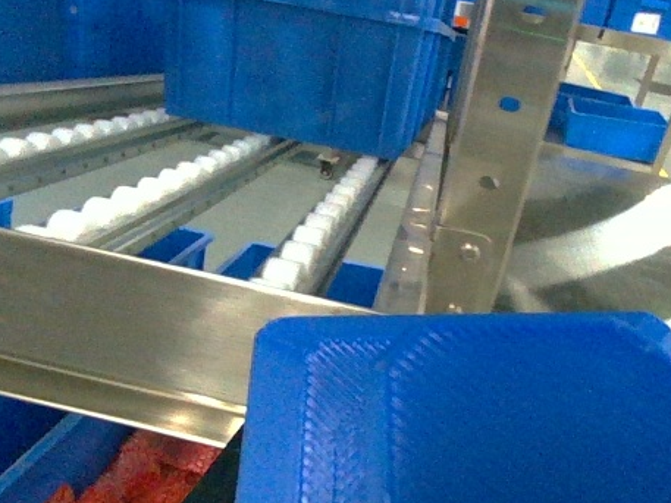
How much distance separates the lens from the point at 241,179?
68.0 centimetres

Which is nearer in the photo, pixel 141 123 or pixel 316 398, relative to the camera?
pixel 316 398

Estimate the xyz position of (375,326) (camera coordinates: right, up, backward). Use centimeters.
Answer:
(0.5, -1.0, -7.5)

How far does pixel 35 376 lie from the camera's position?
32.8 cm

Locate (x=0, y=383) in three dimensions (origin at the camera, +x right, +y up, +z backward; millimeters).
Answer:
(-179, -72, -332)

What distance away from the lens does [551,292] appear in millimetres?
599

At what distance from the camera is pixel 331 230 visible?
18.65 inches

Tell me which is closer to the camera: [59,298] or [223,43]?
[59,298]

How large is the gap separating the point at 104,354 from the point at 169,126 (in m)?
0.55

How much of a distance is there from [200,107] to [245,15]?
0.426 ft

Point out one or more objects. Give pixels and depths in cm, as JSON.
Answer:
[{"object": "large blue bin", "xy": [301, 47], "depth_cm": 72.4}]

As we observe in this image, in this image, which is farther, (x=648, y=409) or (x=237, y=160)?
(x=237, y=160)

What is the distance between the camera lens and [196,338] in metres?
0.30

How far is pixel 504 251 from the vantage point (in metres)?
0.38

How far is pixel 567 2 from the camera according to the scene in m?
0.31

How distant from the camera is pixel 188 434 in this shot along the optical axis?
320mm

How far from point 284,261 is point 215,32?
0.47m

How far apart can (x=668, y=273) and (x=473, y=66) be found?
481 millimetres
